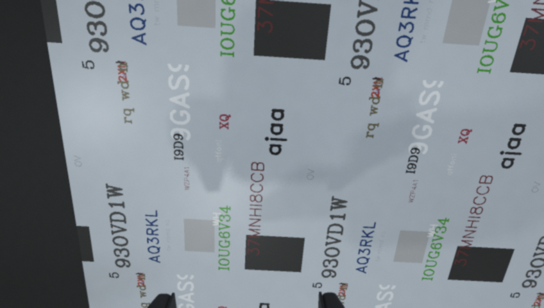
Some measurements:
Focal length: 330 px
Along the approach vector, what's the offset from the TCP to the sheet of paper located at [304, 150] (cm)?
I'd say 5.2 centimetres.
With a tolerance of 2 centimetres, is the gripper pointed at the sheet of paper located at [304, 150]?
no
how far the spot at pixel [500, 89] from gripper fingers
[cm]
That's about 13.7 centimetres.
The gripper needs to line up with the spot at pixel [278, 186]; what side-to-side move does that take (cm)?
Approximately 1.2 centimetres to the right.
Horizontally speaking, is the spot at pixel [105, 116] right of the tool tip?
no
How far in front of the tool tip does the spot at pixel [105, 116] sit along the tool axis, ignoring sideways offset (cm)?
Approx. 5.2 centimetres.
